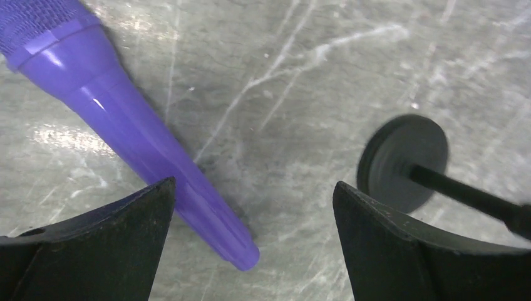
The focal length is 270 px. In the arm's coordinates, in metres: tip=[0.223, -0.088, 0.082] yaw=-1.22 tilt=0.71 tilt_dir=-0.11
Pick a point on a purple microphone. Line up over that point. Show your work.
Purple microphone: at (56, 47)
Going straight down, the gripper lands at: (224, 150)
Gap right in the picture ~ -0.089 m
Gap up in the picture ~ 0.070 m
Picture right, in the arm's axes = (cos(yaw), sin(yaw)) = (cos(-1.22), sin(-1.22)) = (0.344, -0.939)
Picture up, in the arm's axes = (-sin(yaw), cos(yaw)) = (0.939, 0.344)
Move = gap right * picture right + gap up * picture up = -0.089 * (0.344, -0.939) + 0.070 * (0.939, 0.344) = (0.035, 0.108) m
Goal = tip + move = (0.223, -0.088) + (0.035, 0.108) = (0.258, 0.020) m
Length of the move = sqrt(0.035**2 + 0.108**2) = 0.114 m
Lined up before the move (within 0.02 m)? 0.114 >= 0.02, so no
